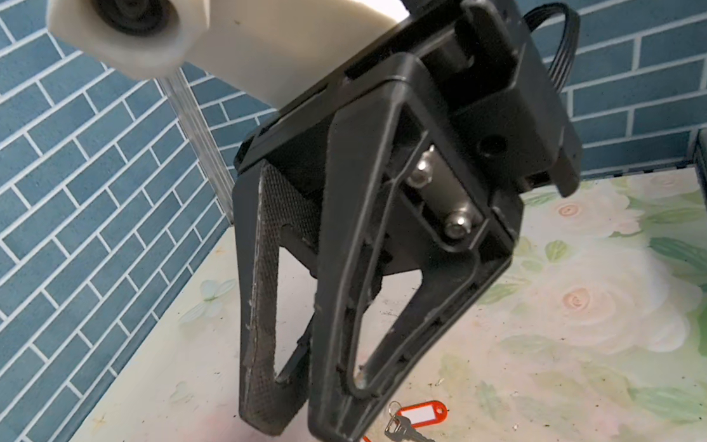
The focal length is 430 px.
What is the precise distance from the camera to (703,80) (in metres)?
0.627

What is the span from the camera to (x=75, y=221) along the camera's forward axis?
58.8cm

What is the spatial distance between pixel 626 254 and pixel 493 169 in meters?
0.465

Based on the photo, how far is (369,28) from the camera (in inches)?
5.10

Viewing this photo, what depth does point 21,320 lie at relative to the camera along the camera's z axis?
1.619ft

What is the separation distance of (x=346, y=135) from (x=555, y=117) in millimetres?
53

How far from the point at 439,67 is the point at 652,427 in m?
0.375

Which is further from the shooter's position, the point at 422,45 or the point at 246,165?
the point at 246,165

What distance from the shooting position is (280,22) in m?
0.126

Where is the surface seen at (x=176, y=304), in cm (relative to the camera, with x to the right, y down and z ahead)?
(-31.8, 13.7, 70.6)

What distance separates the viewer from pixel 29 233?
522 mm

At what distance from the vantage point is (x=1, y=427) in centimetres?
44.7

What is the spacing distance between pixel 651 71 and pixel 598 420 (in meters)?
0.420

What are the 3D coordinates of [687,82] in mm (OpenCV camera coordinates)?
(369, -136, 631)

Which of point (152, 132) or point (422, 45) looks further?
point (152, 132)

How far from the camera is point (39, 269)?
52.8cm

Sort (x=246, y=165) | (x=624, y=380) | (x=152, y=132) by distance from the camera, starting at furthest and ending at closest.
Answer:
(x=152, y=132)
(x=624, y=380)
(x=246, y=165)

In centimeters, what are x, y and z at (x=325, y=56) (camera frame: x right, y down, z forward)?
(-1.0, -4.3, 13.6)

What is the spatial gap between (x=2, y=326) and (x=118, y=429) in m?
0.203

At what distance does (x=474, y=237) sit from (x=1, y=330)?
0.613 meters

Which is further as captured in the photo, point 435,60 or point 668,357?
point 668,357

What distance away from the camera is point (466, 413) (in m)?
0.407

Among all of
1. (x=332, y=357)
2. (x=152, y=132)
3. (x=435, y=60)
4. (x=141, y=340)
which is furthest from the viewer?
(x=152, y=132)
